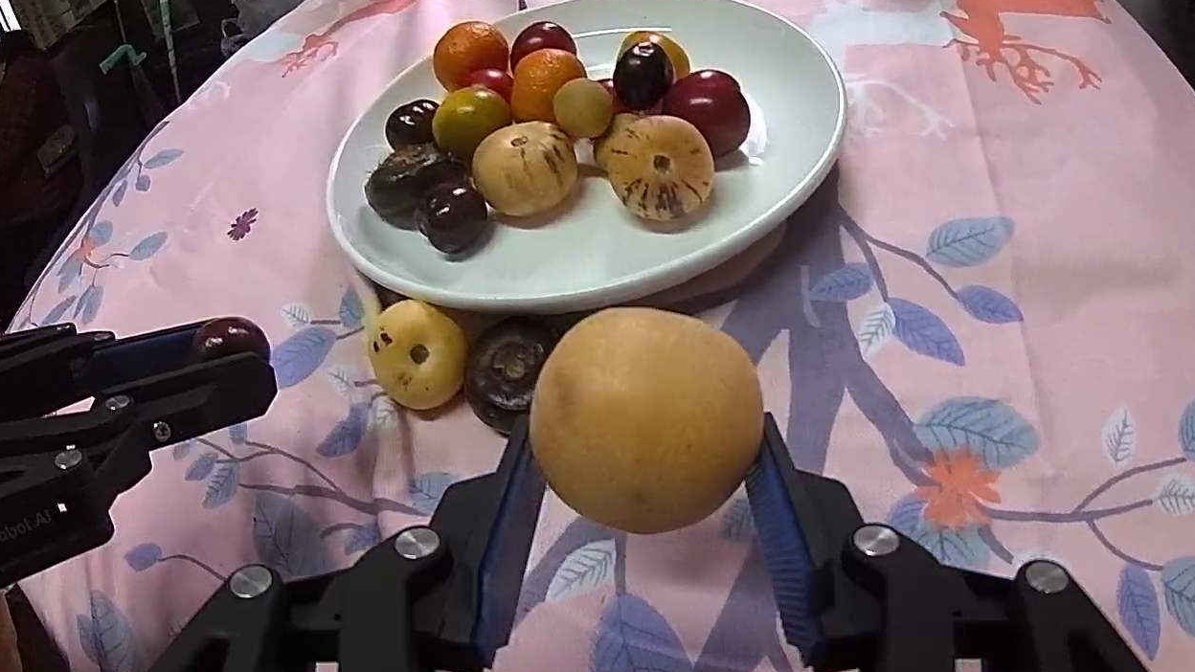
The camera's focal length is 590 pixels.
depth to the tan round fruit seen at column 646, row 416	9 cm
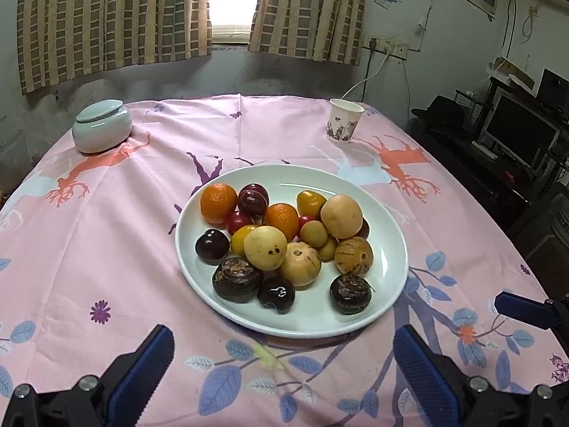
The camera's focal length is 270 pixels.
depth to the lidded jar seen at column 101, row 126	41 cm
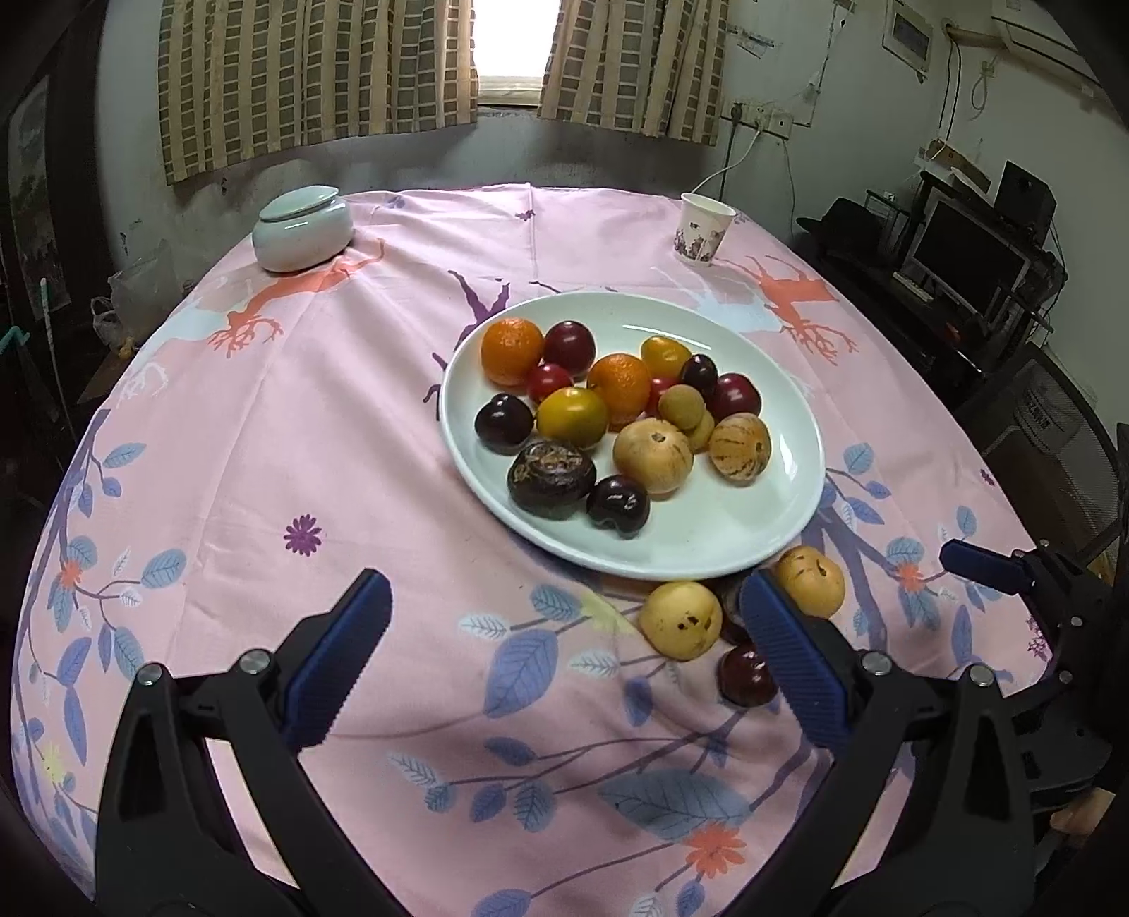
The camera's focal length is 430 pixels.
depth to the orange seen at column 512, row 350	27 cm
